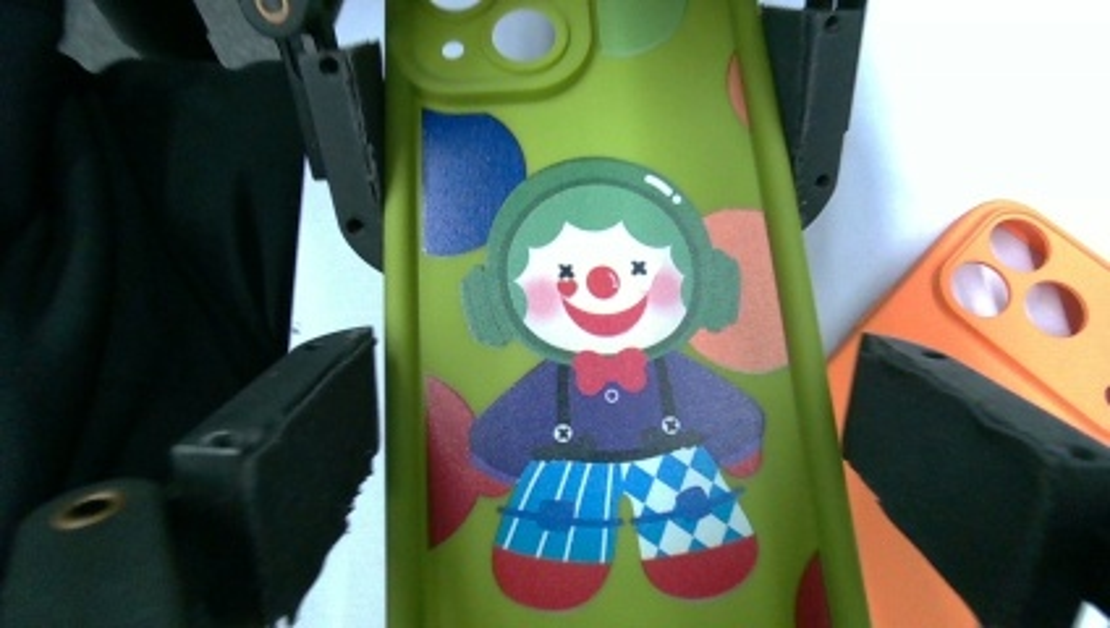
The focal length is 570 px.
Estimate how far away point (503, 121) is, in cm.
9.6
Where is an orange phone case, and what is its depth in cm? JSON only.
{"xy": [1001, 299], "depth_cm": 16.9}
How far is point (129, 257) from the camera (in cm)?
24.6
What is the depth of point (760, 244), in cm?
9.3
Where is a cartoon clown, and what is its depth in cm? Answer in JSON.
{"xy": [621, 425], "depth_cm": 8.3}
